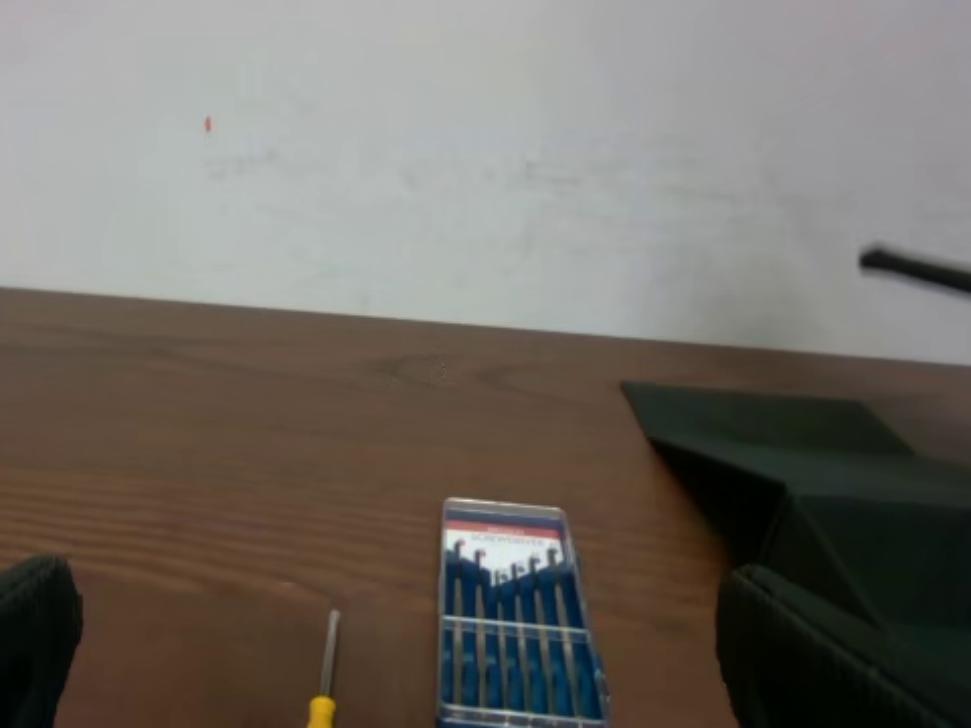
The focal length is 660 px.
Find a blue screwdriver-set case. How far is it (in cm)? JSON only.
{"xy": [520, 668], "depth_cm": 28.0}
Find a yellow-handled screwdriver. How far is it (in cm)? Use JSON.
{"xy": [326, 694], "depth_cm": 27.9}
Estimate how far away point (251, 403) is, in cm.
48.6
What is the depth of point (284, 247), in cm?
60.9
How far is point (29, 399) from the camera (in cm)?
47.5
